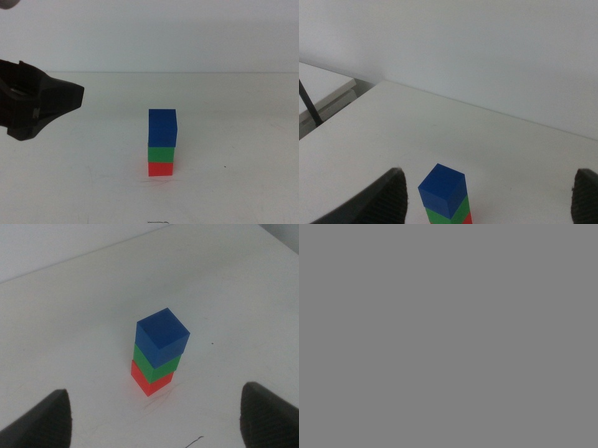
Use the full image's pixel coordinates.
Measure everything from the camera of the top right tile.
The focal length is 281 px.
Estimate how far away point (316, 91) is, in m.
0.902
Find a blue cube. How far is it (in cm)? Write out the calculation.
Location: (442, 188)
Endpoints: (430, 209), (456, 171)
Span in pixels = √((456 - 430)² + (209 - 171)²) = 46 px
Actual span ≈ 6.7 cm
Depth = focal length × actual span / span in pixels = 281 × 6.7 / 46 = 40.9 cm
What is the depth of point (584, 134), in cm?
66.8
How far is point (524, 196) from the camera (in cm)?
56.0
